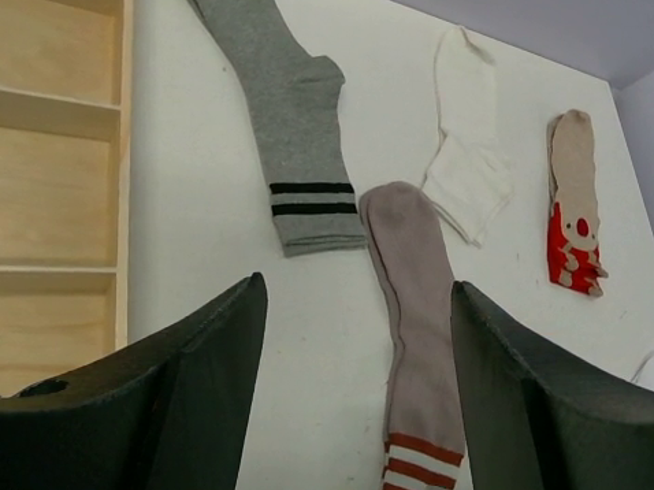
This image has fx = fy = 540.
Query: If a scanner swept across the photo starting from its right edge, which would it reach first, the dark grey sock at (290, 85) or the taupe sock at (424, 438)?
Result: The taupe sock.
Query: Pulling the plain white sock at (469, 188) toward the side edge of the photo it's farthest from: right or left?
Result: Left.
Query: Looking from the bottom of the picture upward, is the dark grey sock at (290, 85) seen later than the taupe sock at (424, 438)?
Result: Yes.
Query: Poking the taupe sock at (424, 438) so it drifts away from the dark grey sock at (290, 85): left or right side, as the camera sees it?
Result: Left.
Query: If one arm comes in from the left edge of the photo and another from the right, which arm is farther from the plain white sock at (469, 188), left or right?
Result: Left.
